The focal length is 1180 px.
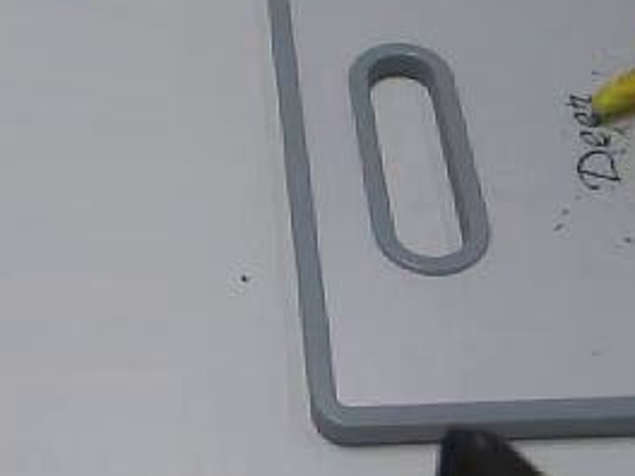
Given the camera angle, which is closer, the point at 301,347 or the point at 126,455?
the point at 126,455

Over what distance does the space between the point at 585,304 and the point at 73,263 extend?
0.173 metres

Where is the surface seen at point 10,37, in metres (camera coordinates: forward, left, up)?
(0.476, 0.127, 0.083)

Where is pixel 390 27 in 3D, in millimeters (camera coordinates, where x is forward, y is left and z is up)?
(477, -29, 84)

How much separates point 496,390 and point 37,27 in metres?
0.240

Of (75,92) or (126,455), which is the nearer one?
(126,455)

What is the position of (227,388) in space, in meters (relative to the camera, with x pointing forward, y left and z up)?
(0.383, 0.029, -0.049)

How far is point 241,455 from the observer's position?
0.369 meters

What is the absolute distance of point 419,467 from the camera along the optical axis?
1.214 feet

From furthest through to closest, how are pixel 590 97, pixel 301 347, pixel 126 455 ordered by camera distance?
pixel 590 97 → pixel 301 347 → pixel 126 455

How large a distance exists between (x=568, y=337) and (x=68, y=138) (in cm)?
19.5

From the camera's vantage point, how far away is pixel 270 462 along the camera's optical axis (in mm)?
368

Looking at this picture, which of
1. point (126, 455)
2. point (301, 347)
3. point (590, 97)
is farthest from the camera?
point (590, 97)

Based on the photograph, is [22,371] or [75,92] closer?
[22,371]

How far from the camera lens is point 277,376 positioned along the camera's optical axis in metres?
0.386

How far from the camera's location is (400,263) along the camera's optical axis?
0.407 m

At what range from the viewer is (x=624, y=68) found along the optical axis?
46.6 cm

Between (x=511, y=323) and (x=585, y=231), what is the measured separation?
47 mm

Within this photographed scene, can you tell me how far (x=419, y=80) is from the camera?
464 mm

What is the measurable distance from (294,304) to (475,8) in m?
0.157

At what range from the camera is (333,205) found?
422 millimetres

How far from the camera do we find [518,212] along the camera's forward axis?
42.3cm

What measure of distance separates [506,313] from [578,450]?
0.160ft
